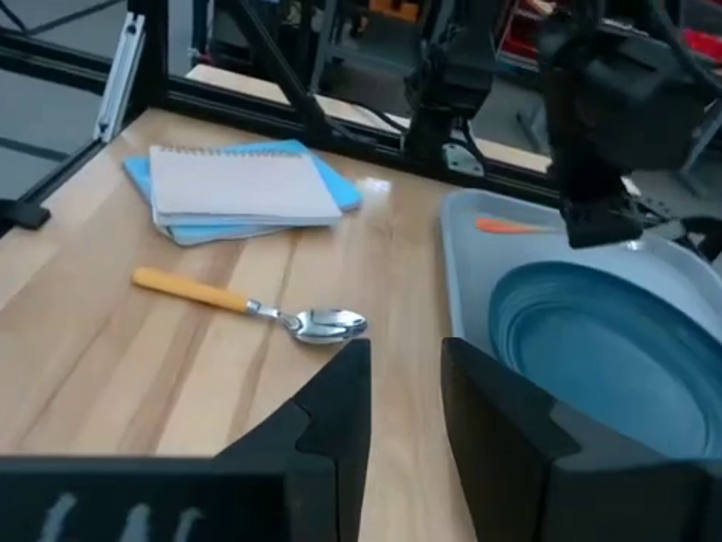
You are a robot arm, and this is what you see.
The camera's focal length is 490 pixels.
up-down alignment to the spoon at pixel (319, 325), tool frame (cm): down 11
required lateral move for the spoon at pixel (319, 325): left
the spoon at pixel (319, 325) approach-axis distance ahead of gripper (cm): 24
